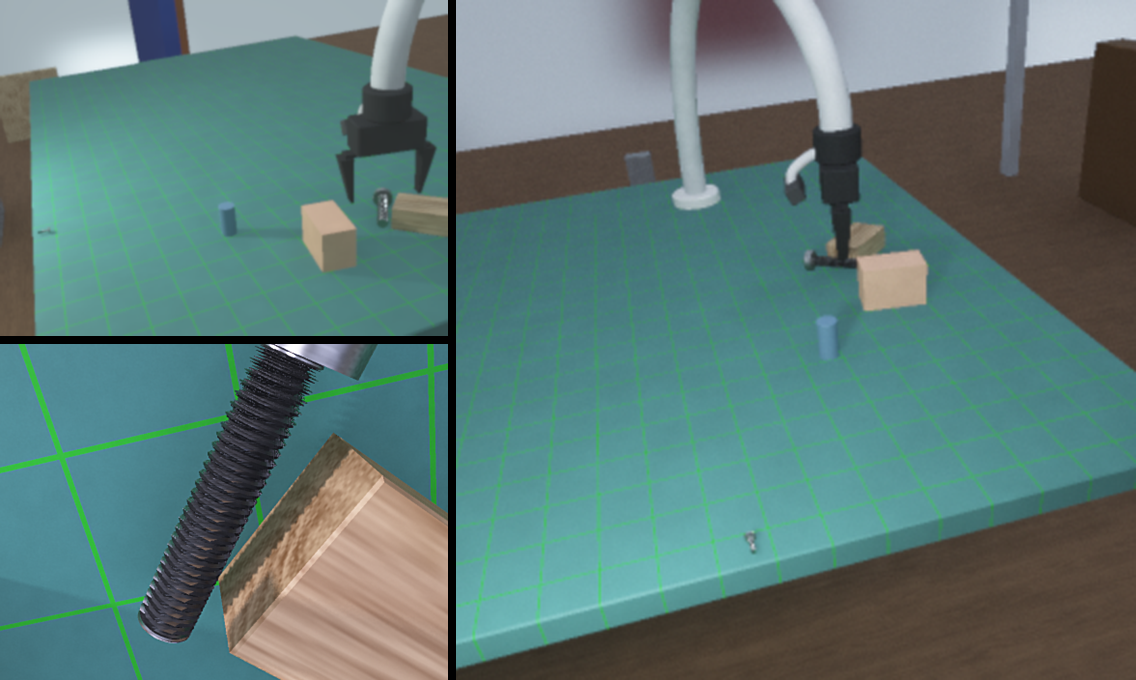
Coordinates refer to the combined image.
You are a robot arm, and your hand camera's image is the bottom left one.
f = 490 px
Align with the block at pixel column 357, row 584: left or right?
right
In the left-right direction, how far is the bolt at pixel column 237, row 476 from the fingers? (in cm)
0.3 cm right
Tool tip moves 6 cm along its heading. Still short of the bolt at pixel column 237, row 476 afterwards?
no
